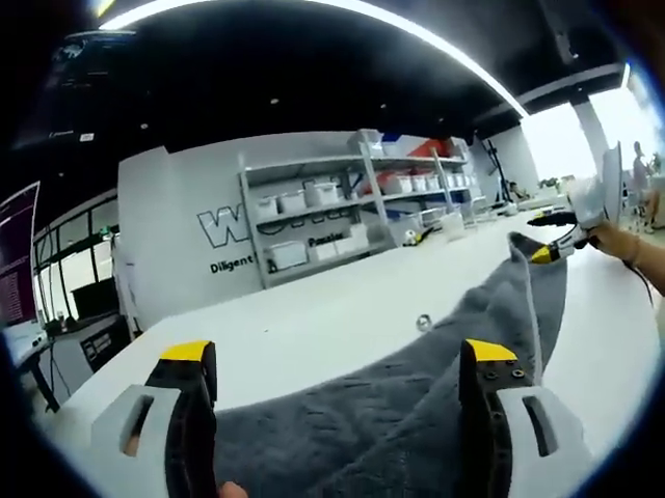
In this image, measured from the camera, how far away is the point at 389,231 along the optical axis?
8.159ft

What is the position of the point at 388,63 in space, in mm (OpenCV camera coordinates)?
(628, -2238, 1920)

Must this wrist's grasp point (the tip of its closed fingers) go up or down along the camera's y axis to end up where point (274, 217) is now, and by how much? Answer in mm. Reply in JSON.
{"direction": "up", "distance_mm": 363}

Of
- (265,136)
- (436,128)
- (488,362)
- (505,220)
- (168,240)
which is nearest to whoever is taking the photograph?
(488,362)

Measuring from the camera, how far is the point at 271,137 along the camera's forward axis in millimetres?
2734

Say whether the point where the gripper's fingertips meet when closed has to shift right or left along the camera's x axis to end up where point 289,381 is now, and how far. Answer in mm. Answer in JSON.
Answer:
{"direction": "left", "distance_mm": 53}

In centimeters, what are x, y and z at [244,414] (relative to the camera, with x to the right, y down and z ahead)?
(-9.2, 16.8, 16.0)

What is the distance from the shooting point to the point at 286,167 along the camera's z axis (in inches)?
90.73

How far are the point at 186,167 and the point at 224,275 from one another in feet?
4.86

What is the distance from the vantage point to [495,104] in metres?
3.00

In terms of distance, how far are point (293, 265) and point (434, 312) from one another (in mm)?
2164

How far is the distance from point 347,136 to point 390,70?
4.632 feet

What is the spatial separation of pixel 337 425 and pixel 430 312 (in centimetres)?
23.6

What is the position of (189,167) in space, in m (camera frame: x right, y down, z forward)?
(-1.866, -1.023, 2.211)

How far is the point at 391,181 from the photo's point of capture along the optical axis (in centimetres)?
300.4

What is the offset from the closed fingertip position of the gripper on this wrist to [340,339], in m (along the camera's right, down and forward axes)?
(0.009, 0.089, 0.190)

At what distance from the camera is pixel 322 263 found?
90.12 inches

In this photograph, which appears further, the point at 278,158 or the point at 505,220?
the point at 278,158

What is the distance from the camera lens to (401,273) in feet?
2.09

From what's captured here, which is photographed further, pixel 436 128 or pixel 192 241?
pixel 436 128

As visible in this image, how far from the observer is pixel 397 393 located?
16.0 cm

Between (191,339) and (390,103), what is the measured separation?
358.0 centimetres

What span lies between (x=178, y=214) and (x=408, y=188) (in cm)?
308.1

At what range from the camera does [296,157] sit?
2860 mm

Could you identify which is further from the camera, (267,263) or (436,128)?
(436,128)

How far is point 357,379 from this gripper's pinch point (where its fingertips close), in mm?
117

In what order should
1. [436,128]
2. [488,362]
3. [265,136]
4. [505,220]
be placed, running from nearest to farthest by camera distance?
1. [488,362]
2. [505,220]
3. [265,136]
4. [436,128]
